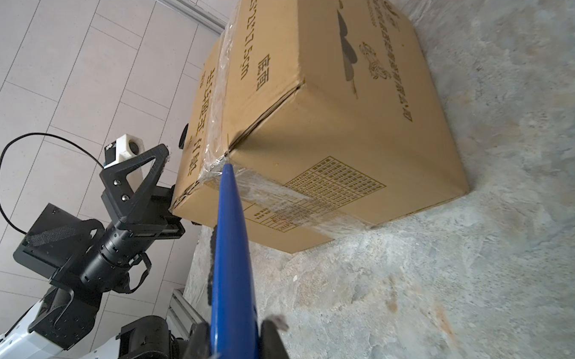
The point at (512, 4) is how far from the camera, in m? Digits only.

0.290

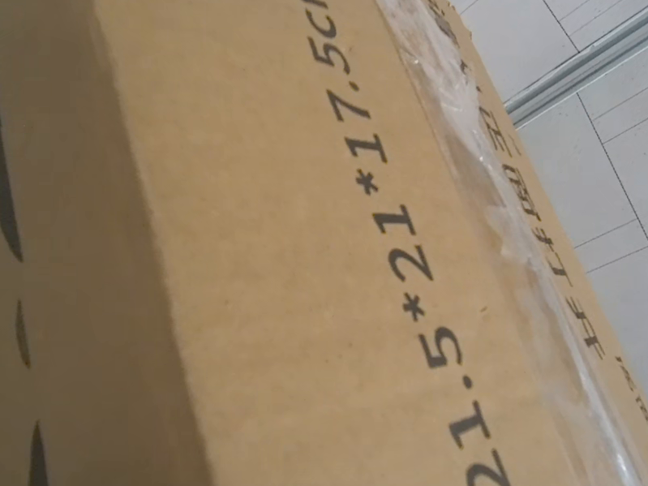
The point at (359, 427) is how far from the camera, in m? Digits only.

0.081

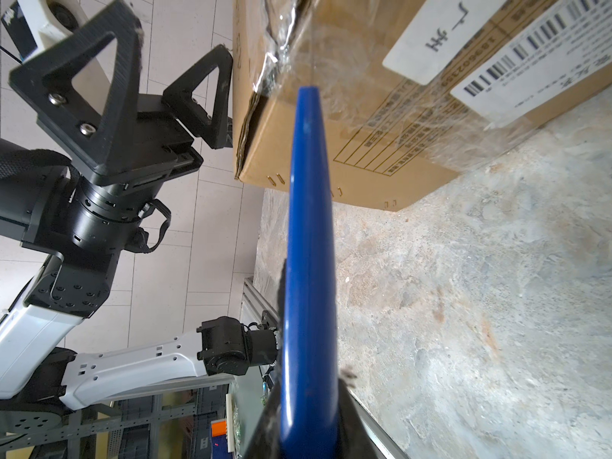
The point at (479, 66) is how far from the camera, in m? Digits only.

0.131

